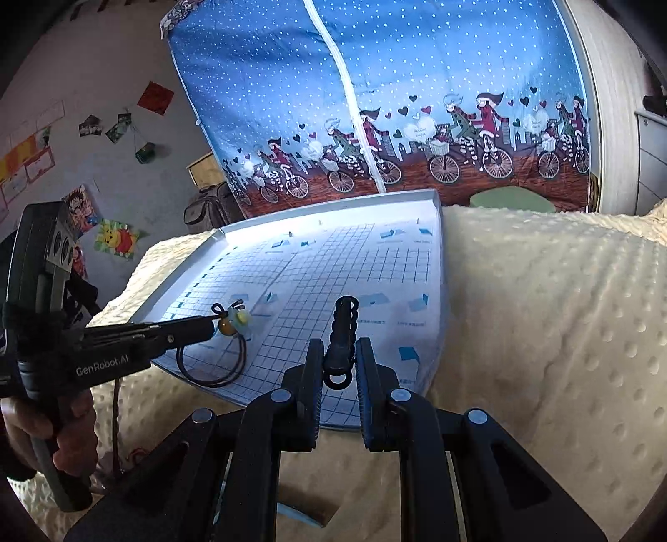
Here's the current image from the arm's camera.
Query: How far back from the lens is the surface at <186, 273>? Answer in cm. Reply in plain English.
Result: 34.6 cm, roughly.
Query: For this image, determine the depth of the surface at <430, 158>. Answer in cm. Reply in plain English.
Result: I'd say 67.3 cm.
Query: In this picture, how far from the camera is the surface at <160, 397>? Answer in cm. Reply in plain English.
Result: Looks like 17.7 cm.
Query: When you look at this picture and think about how far things are from the camera, which would you say is nearer, the surface at <209, 437> or the surface at <309, 494>? Reply in plain English.
Result: Looks like the surface at <209, 437>.
Query: the surface at <284, 139> further from lens than the surface at <164, 275>
Result: Yes.
